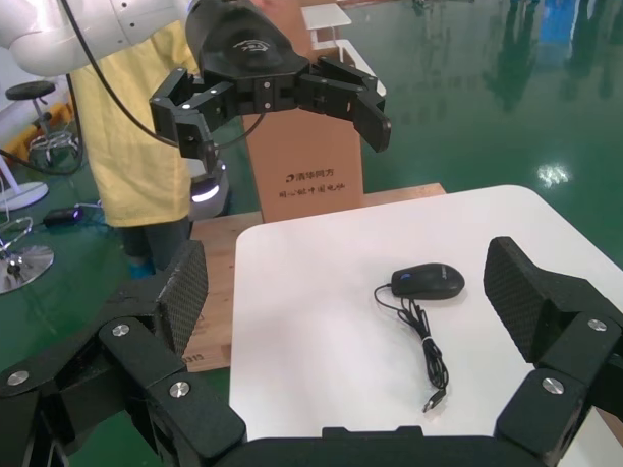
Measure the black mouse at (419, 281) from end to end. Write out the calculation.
True size ≈ 8.9 cm
Opposite edges: (391, 281), (464, 281)
Size in the image = 464 - 391 = 73 px
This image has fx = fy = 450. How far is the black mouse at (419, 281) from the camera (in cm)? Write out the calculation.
Distance = focal length × true size / size in the image = 450 × 8.9 / 73 = 54.9 cm
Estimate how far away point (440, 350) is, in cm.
48.9
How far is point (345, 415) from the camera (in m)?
0.438
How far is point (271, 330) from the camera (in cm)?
53.6
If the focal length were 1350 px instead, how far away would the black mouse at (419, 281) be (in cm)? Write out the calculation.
Distance = focal length × true size / size in the image = 1350 × 8.9 / 73 = 164.6 cm
